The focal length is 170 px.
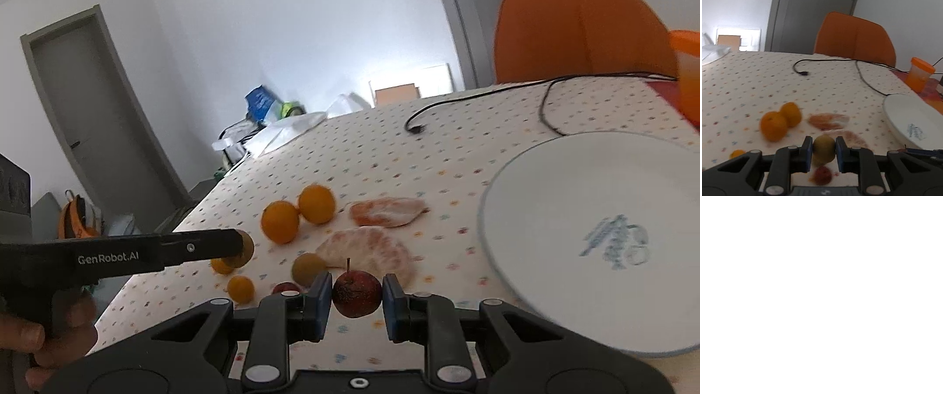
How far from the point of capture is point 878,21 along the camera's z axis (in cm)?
137.2

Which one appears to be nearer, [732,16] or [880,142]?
[880,142]

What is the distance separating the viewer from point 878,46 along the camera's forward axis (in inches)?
34.27

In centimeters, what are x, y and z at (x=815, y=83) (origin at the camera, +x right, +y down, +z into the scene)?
(-1.9, -3.7, 41.8)

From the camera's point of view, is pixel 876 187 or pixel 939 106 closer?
pixel 876 187

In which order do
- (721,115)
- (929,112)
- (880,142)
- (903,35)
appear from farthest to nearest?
1. (903,35)
2. (929,112)
3. (880,142)
4. (721,115)

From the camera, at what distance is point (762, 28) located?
153.4 centimetres

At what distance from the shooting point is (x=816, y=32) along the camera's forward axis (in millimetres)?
1736

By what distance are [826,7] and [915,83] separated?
141.7cm

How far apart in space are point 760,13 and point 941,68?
159.1 cm

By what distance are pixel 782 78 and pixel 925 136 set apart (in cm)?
36.1

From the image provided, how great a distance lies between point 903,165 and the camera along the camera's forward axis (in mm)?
76

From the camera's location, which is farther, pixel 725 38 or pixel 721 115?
pixel 725 38

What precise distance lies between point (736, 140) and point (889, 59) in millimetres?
852

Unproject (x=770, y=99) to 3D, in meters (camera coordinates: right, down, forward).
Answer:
(-0.101, 0.003, 0.318)

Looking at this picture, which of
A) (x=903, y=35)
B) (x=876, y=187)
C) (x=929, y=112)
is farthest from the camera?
(x=903, y=35)

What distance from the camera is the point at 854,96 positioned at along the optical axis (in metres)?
0.407

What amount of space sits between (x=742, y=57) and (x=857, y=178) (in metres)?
0.433

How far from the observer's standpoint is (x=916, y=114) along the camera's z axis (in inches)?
15.00

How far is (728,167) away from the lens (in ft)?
0.244

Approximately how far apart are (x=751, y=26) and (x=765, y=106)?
4.953ft

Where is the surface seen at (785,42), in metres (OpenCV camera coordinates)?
(-0.392, -0.583, 1.692)

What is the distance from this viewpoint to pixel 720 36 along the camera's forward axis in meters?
1.367
